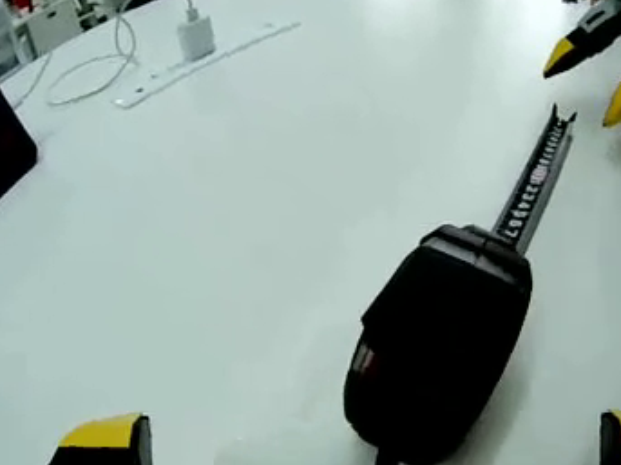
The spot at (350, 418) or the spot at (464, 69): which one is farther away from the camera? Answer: The spot at (464, 69)
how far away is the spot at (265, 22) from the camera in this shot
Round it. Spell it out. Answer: Fifty-five centimetres
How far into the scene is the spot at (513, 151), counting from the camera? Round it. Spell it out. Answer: Twenty-eight centimetres
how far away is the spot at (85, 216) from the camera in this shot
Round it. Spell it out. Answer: Twenty-seven centimetres
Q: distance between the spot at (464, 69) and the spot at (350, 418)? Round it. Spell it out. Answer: Forty centimetres
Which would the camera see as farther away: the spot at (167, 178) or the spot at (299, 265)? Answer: The spot at (167, 178)
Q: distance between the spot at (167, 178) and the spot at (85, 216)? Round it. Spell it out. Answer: Eight centimetres
